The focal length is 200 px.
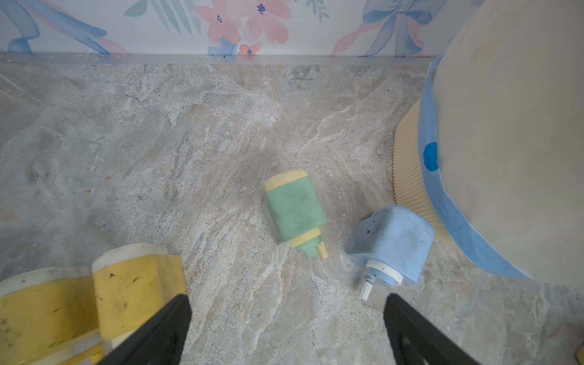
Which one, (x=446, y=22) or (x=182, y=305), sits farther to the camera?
(x=446, y=22)

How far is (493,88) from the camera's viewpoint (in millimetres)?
163

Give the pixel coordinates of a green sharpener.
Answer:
(294, 212)

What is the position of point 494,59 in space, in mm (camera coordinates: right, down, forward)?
(166, -95, 164)

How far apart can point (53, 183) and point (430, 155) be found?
45.8 cm

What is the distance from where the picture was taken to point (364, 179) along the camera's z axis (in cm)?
31.1

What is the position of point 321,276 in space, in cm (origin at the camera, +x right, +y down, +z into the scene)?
(4.3, 10.9, 26.1)

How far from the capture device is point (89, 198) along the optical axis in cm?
25.8

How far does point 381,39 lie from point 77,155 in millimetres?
521

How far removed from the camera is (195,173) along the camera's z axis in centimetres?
28.3

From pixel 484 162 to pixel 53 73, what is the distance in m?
0.551

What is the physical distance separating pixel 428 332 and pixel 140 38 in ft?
1.542

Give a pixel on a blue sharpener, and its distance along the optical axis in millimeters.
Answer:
(391,244), 203 millimeters

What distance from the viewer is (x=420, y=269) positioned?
7.93 inches

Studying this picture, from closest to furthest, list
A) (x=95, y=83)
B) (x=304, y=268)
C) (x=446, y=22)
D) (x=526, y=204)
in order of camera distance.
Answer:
(x=526, y=204) < (x=304, y=268) < (x=95, y=83) < (x=446, y=22)

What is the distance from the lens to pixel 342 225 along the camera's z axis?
0.286 m

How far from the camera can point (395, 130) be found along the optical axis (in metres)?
0.339

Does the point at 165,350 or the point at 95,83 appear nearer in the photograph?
the point at 165,350

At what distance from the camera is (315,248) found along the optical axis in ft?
0.683
